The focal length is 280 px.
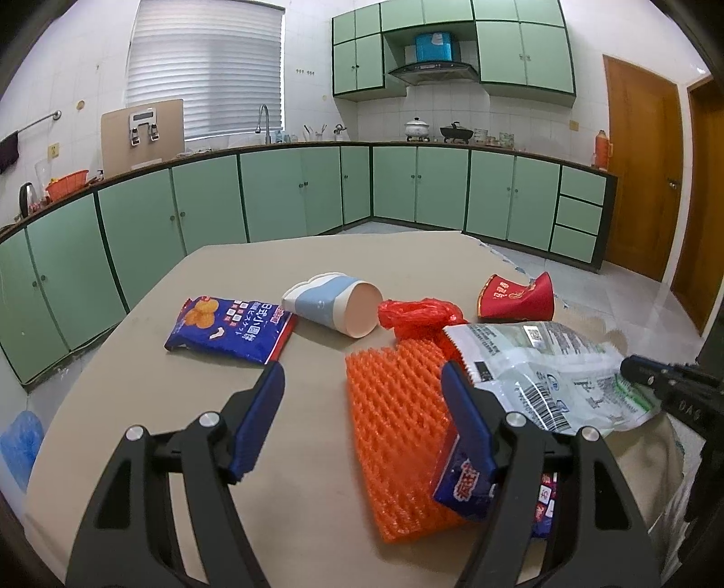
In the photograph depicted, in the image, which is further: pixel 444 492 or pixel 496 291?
pixel 496 291

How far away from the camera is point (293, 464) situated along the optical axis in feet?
0.449

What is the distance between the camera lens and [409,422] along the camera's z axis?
0.421ft

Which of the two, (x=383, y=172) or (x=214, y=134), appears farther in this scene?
(x=383, y=172)

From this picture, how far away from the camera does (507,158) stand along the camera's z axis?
5.444 ft

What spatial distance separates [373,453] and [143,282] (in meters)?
1.518

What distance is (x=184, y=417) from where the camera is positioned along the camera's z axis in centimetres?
15.8

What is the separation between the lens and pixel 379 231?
7.466 feet

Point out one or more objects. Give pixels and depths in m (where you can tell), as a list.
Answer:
- beige tabletop (150, 398): 0.167 m
- orange foam net sleeve (398, 434)

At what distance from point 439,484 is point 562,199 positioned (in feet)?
7.029

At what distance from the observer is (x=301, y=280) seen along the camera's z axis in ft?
1.142

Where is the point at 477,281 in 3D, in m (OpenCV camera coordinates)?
(0.141, -0.020, 0.330)

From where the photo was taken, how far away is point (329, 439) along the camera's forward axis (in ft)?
0.506

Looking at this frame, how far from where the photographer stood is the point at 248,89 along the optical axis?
5.338 ft

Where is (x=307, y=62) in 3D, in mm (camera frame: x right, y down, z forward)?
(-549, -2238, 1916)

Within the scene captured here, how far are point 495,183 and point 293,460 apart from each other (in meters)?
2.170

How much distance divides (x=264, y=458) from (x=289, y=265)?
0.969 ft

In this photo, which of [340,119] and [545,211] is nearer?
[545,211]
